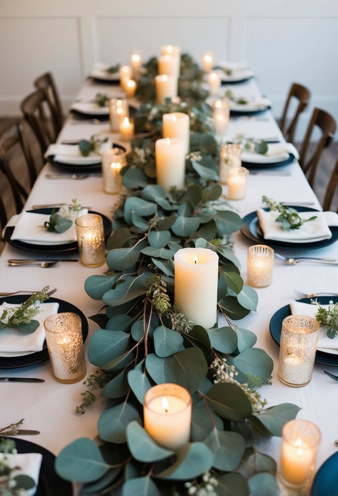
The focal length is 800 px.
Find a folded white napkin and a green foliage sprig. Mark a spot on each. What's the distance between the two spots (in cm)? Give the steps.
Folded white napkin: at (39, 232), depth: about 183.9 cm
Green foliage sprig: at (286, 215), depth: about 184.0 cm
Difference in the image plane: about 56.8 cm
Depth difference = 184.0 - 183.9 = 0.1 cm
Distance = sqrt(difference in the image plane^2 + depth difference^2) = sqrt(56.8^2 + 0.1^2) = 56.8 cm
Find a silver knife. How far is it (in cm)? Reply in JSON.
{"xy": [39, 260], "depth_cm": 177.4}
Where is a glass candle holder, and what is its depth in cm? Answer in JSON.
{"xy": [66, 347], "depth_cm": 139.4}
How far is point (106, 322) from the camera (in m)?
1.49
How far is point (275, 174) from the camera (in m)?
2.23
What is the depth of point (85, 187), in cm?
216.1
